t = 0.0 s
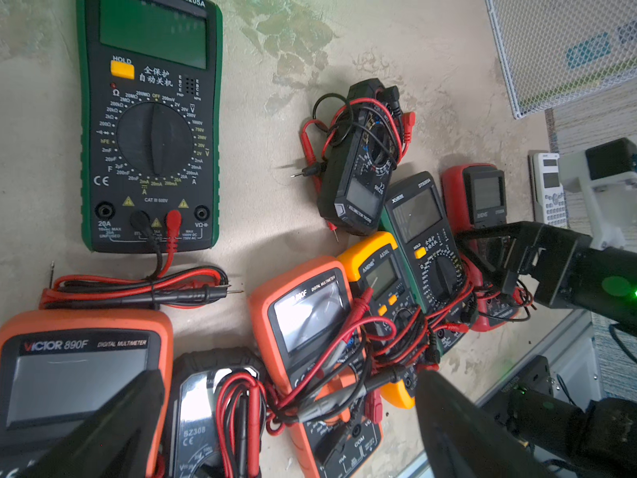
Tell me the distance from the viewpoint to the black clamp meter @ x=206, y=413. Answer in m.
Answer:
Relative to the camera, the black clamp meter @ x=206, y=413 sits at a depth of 0.166 meters.
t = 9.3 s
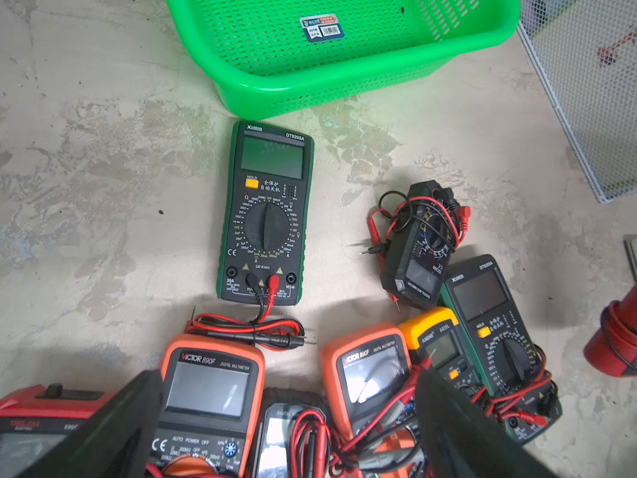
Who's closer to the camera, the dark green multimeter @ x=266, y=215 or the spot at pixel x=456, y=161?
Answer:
Of the dark green multimeter @ x=266, y=215 and the spot at pixel x=456, y=161, the lower depth value goes to the dark green multimeter @ x=266, y=215.
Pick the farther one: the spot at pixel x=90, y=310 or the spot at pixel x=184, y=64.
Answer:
Of the spot at pixel x=90, y=310 and the spot at pixel x=184, y=64, the one farther from the camera is the spot at pixel x=184, y=64.
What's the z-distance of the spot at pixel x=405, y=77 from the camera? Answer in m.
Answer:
Relative to the camera, the spot at pixel x=405, y=77 sits at a depth of 0.338 meters.
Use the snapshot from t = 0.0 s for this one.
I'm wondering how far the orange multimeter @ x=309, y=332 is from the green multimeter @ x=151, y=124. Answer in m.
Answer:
The green multimeter @ x=151, y=124 and the orange multimeter @ x=309, y=332 are 0.165 meters apart.
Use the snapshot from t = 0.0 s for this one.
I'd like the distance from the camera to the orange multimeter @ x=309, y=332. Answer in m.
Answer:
The depth of the orange multimeter @ x=309, y=332 is 0.192 meters.
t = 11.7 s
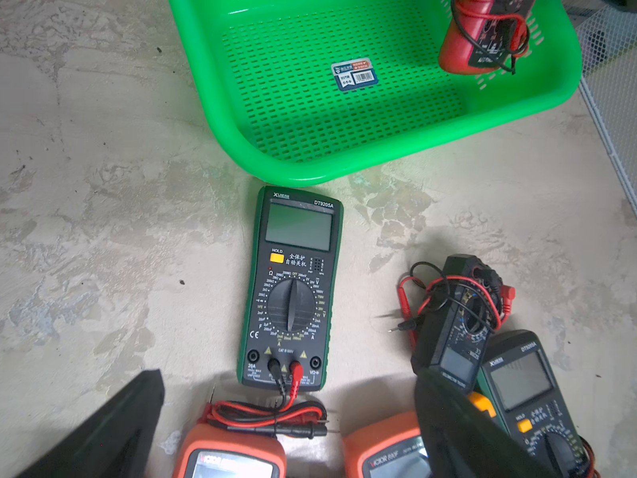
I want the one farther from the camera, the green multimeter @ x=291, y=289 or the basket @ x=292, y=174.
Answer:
Between the green multimeter @ x=291, y=289 and the basket @ x=292, y=174, the one lying at greater depth is the green multimeter.
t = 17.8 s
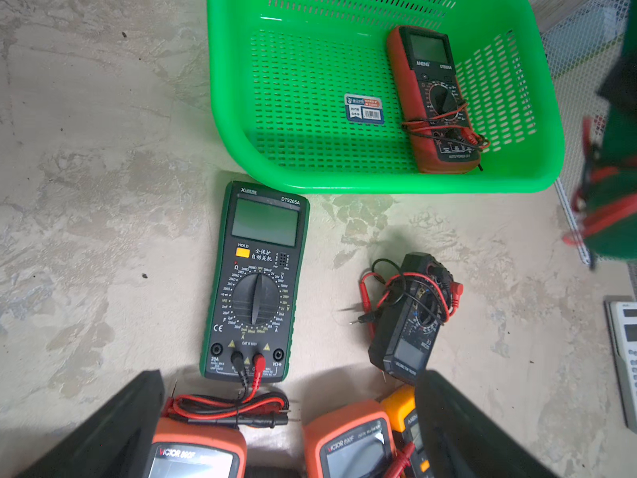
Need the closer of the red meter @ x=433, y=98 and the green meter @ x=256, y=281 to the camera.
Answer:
Between the red meter @ x=433, y=98 and the green meter @ x=256, y=281, the lens is nearest to the green meter.
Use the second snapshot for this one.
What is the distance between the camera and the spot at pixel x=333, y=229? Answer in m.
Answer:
The range from the camera to the spot at pixel x=333, y=229 is 0.295 meters.
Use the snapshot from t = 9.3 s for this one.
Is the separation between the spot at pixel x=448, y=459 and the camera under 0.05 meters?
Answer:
No.
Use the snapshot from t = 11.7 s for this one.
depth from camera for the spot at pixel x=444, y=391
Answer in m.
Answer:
The camera depth at the spot at pixel x=444, y=391 is 0.092 meters.
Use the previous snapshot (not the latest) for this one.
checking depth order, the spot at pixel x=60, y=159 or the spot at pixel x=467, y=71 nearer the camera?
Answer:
Measured from the camera, the closer of the spot at pixel x=60, y=159 and the spot at pixel x=467, y=71 is the spot at pixel x=60, y=159.
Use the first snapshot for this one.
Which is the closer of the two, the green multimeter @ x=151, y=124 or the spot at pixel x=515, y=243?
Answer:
For the green multimeter @ x=151, y=124 versus the spot at pixel x=515, y=243, closer to the camera is the green multimeter @ x=151, y=124.
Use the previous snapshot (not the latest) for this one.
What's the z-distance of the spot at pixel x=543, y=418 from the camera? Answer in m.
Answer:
The spot at pixel x=543, y=418 sits 0.282 meters from the camera.
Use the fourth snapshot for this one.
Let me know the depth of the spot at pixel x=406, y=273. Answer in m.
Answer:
In camera coordinates, the spot at pixel x=406, y=273 has a depth of 0.276 meters.
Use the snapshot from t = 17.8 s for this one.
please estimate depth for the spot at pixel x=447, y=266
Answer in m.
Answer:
The estimated depth of the spot at pixel x=447, y=266 from the camera is 0.355 meters.
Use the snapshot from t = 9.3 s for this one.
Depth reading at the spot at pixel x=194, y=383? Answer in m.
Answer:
Looking through the camera, the spot at pixel x=194, y=383 is about 0.192 meters away.
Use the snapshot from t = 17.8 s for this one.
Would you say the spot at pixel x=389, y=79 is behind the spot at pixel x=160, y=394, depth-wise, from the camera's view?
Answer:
Yes.
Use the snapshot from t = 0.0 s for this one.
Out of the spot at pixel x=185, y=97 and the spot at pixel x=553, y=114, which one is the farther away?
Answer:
Of the two, the spot at pixel x=185, y=97 and the spot at pixel x=553, y=114, the farther is the spot at pixel x=553, y=114.
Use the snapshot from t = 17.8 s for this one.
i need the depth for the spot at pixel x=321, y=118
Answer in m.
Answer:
Relative to the camera, the spot at pixel x=321, y=118 sits at a depth of 0.314 meters.
